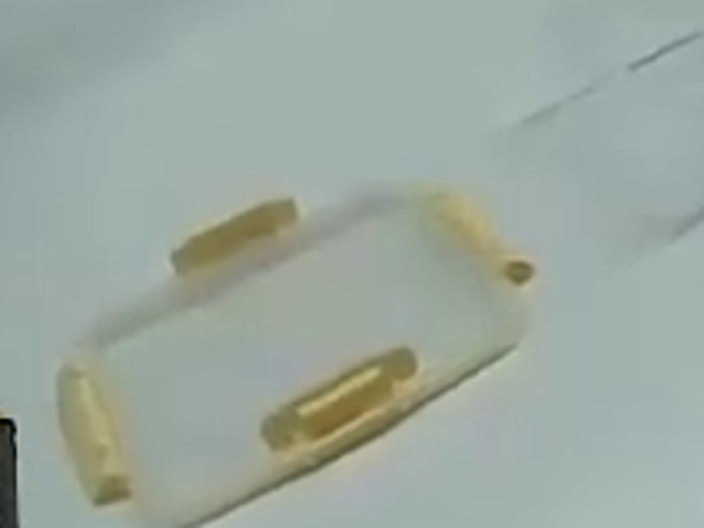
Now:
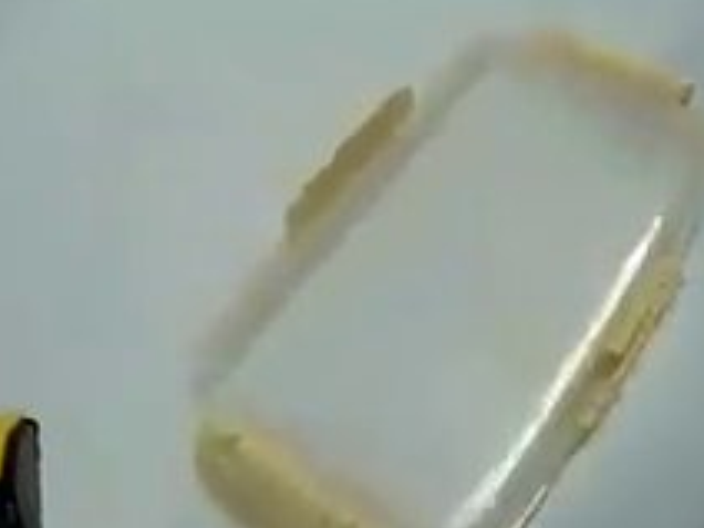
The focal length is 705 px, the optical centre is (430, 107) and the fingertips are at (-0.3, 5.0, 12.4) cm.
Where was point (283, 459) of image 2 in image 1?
[96, 399]
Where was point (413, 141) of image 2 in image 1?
[298, 243]
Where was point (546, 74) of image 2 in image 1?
[424, 227]
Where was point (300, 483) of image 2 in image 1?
[96, 415]
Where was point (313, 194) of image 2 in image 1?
[193, 251]
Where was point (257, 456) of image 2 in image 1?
[84, 390]
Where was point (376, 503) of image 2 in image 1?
[135, 453]
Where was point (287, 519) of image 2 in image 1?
[80, 435]
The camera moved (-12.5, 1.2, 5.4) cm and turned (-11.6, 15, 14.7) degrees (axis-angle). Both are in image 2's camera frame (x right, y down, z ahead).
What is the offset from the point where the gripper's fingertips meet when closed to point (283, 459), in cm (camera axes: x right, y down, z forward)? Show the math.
Same point in image 1: (96, 399)
Lens distortion: too large to triangulate
Depth: about 17.9 cm
Right of the camera: about -4.2 cm
Down from the camera: about 10.0 cm
From the fingertips = (right, down, depth) - fingertips = (-4.2, 10.0, 17.9) - (-0.3, 5.0, 12.4) = (-3.9, 5.0, 5.5) cm
Would closing now pinch that exact spot? no
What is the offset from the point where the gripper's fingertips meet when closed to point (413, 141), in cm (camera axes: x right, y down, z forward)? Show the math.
Same point in image 1: (298, 243)
Lens distortion: small
Corrected for the turn = (298, 243) rotated by (11.6, -15, -14.7) degrees = (124, 160)
Shift in x = 124 - 413 = -289 px
Pixels from centre = 124 - 430 = -306 px
Depth = (focal length * move right - pixels from centre * move ahead) / shift = (705 * (-12.5) - (-306) * 5.4) / (-289) = (-8812.5 - (-1652.4)) / (-289) = -7160.1 / (-289) = 24.8 cm
Right of the camera = (x - centre x) * depth / focal length = (413 - 430) * 24.8 / 705 = -0.6 cm
Down from the camera = (y - centre y) * depth / focal length = (141 - 107) * 24.8 / 705 = 1.2 cm
From the fingertips = (right, down, depth) - fingertips = (-0.6, 1.2, 24.8) - (-0.3, 5.0, 12.4) = (-0.3, -3.8, 12.4) cm
Would closing now pinch that exact spot? no
